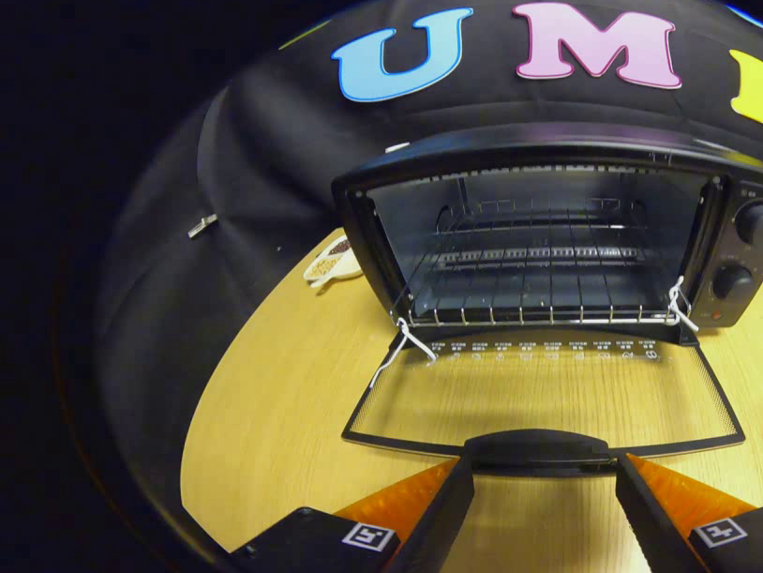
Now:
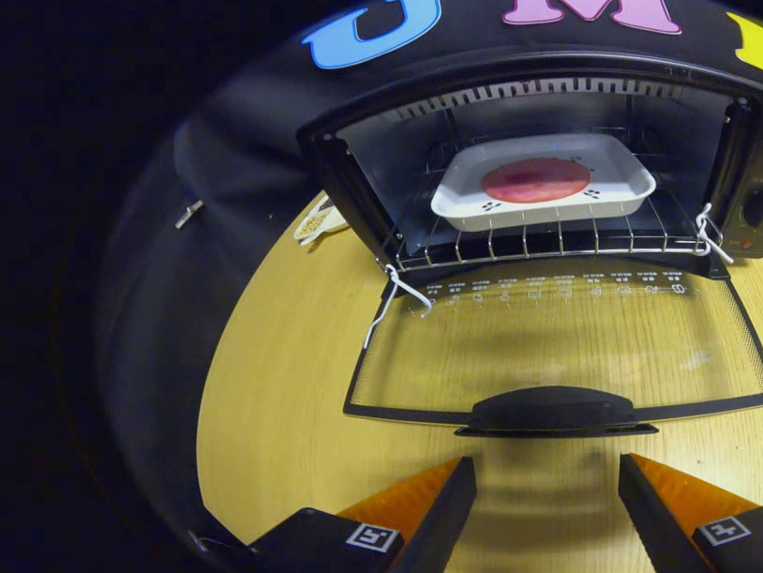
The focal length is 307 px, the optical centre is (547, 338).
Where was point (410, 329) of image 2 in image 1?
[413, 380]
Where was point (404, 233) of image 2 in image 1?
[414, 294]
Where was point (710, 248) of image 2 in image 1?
[680, 318]
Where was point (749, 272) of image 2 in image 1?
[719, 339]
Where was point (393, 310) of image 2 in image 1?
[398, 361]
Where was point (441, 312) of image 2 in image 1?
[443, 367]
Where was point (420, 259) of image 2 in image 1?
[428, 318]
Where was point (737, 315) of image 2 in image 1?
[705, 377]
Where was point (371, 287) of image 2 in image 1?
[378, 339]
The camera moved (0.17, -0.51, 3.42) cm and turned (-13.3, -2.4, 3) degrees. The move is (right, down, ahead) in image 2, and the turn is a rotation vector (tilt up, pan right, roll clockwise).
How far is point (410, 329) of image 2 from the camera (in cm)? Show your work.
In image 1: (413, 380)
Lens distortion: too large to triangulate
Estimated depth ≈ 24.3 cm
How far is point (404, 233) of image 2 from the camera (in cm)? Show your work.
In image 1: (414, 294)
Lens distortion: too large to triangulate
Estimated depth ≈ 21.6 cm
